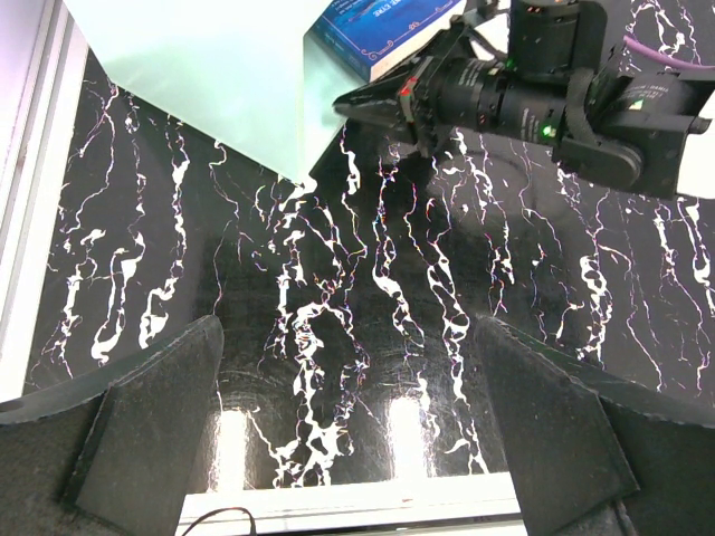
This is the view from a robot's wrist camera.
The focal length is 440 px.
| the point at [162, 315] to the point at [75, 270] straight line (cm) | 9.3 |
| camera-to-point at [686, 160] distance (cm) | 26.8 |
| more remote of the point at [75, 270] and the point at [292, 50] | point at [75, 270] |
| line length the point at [686, 160] to the point at [200, 45] (cm) | 34.9 |
| farther object (the point at [358, 398] | the point at [200, 45]) | point at [358, 398] |
| the point at [358, 398] to the point at [652, 302] straight line (cm) | 32.3 |
